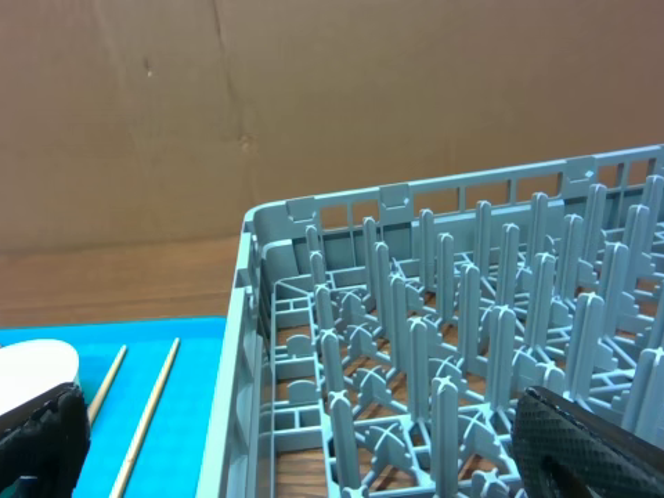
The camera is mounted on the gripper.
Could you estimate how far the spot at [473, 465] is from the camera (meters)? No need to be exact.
0.28 m
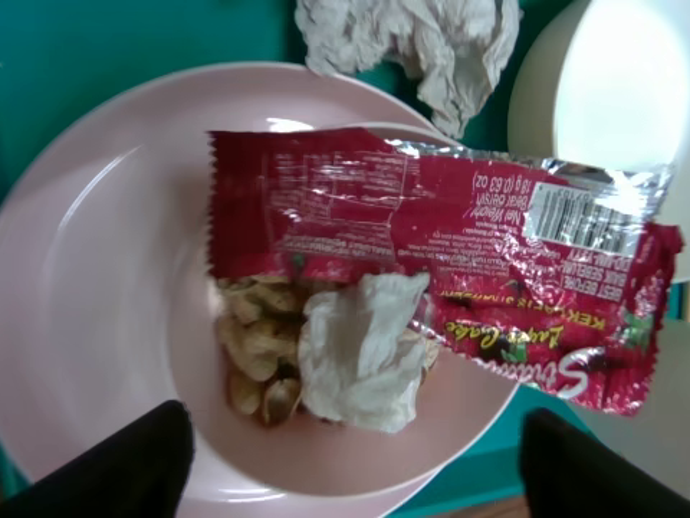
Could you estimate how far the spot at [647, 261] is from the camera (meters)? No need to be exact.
0.13 m
